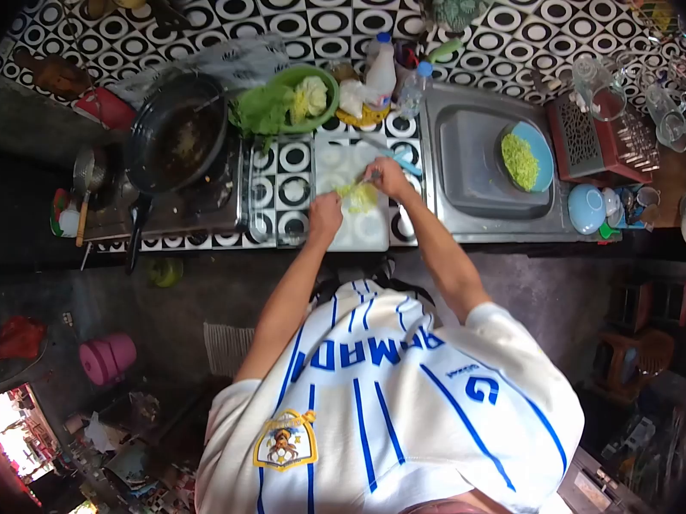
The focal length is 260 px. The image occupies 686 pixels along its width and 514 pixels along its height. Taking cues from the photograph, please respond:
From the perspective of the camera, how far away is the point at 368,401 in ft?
0.795

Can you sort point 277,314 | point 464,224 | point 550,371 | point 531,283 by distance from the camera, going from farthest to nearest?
point 531,283 → point 464,224 → point 277,314 → point 550,371

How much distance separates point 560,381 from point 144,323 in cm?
217.5

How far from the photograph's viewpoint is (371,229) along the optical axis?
27.13 inches

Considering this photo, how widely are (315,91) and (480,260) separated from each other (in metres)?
1.402

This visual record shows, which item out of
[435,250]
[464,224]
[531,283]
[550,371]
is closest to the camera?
[550,371]

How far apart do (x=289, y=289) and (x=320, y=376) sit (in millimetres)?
194

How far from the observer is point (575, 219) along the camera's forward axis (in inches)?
27.00

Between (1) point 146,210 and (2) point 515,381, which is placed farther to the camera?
(1) point 146,210

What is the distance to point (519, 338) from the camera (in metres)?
0.266

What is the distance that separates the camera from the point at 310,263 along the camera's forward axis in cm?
50.7

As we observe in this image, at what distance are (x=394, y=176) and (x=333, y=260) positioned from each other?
1.161 meters

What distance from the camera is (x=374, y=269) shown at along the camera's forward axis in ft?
5.168

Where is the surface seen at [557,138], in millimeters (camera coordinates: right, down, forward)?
(760, -415, 629)

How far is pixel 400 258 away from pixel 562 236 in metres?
0.887

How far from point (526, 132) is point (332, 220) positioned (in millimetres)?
650

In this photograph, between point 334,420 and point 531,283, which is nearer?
point 334,420

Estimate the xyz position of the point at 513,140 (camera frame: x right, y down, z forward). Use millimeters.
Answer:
(492, -333, 590)

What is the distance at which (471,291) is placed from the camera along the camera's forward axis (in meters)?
0.383

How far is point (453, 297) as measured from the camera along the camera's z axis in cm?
39.5

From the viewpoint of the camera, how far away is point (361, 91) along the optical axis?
1.860 feet

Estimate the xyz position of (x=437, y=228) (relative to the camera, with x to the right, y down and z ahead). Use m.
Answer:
(0.178, -0.053, 0.473)
